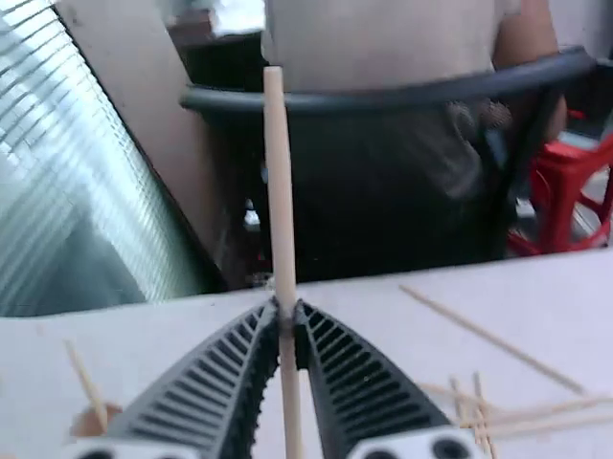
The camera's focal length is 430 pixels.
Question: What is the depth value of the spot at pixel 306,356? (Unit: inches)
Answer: 4.7 inches

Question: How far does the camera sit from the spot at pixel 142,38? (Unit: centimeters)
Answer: 114.8 centimeters

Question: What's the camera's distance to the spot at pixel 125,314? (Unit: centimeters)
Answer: 48.0 centimeters

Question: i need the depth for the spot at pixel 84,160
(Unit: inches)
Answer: 33.7 inches

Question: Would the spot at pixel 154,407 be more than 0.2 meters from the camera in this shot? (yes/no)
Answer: No

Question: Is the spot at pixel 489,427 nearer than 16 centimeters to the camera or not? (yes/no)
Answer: No

